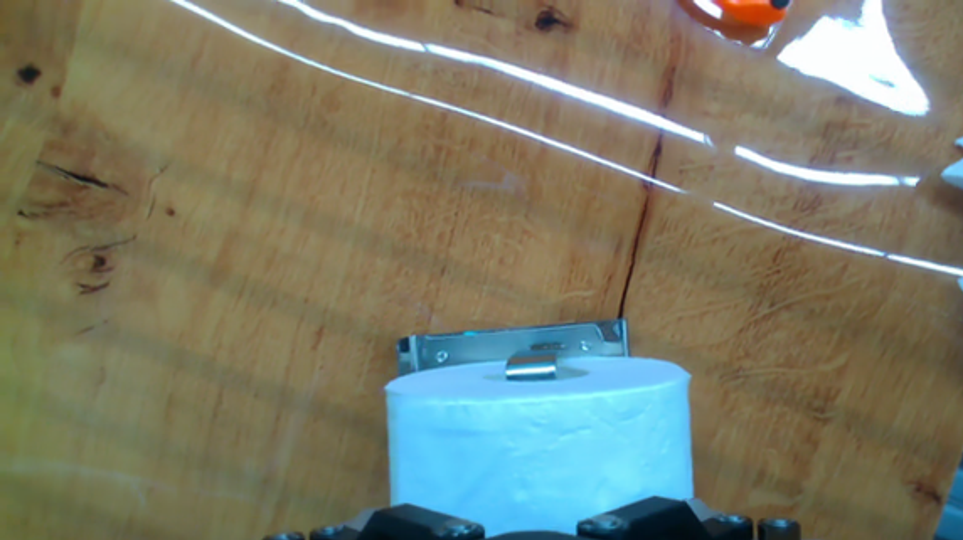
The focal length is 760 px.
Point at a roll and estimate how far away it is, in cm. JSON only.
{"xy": [522, 455], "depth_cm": 22.6}
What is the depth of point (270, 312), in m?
0.341
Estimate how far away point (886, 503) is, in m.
0.346
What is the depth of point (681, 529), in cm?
18.0
